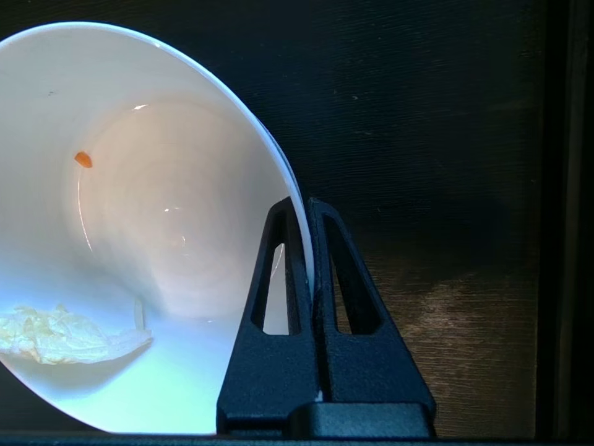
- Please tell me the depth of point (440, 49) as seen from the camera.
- 139 mm.
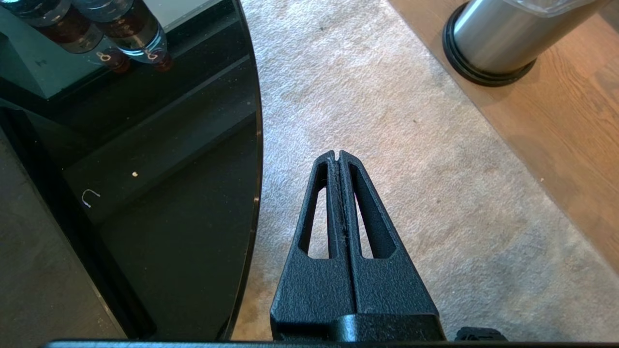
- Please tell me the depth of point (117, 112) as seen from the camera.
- 266 mm.
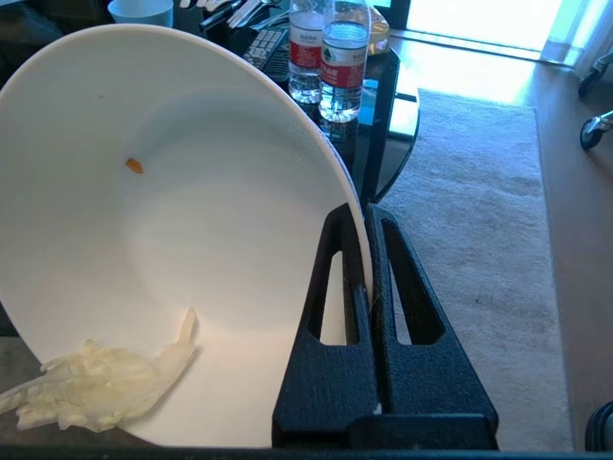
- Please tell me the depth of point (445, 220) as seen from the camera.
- 1092 mm.
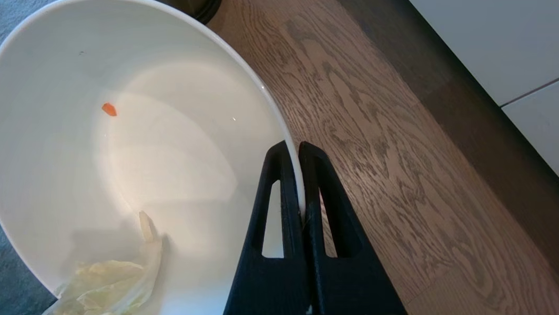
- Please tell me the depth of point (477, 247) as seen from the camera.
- 673 mm.
